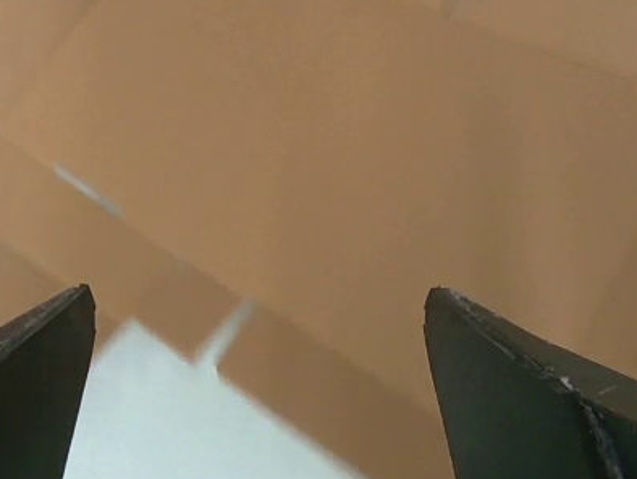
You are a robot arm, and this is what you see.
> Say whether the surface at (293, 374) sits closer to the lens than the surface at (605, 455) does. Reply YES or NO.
NO
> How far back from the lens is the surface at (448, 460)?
0.407 metres
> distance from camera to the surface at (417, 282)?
0.429 metres
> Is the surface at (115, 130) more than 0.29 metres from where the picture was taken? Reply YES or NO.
YES
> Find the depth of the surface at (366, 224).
0.442 metres
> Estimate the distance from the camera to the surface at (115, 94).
0.461 metres
